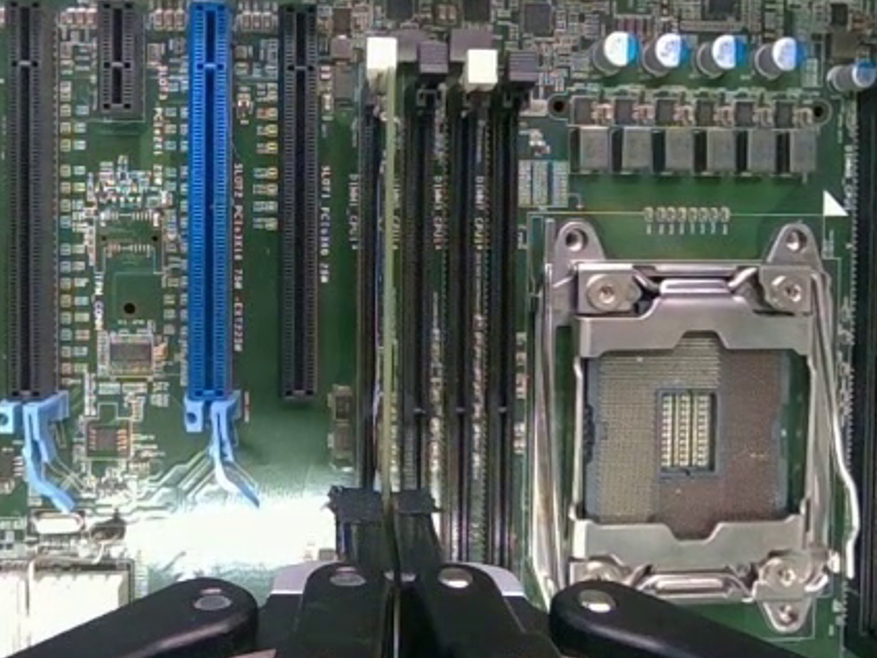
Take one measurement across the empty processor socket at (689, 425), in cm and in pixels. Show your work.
Actual span: about 7.8 cm
Edges: (534, 421), (841, 430)
Span in the image = sqrt((841 - 534)^2 + (430 - 421)^2) = 307 px
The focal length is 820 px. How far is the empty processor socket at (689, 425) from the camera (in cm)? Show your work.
Depth = focal length * actual span / span in the image = 820 * 7.8 / 307 = 20.8 cm
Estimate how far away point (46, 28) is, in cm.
18.7
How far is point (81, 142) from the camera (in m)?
0.19
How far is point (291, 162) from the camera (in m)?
0.19
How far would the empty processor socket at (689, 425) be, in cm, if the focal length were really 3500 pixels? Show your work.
Depth = focal length * actual span / span in the image = 3500 * 7.8 / 307 = 88.9 cm
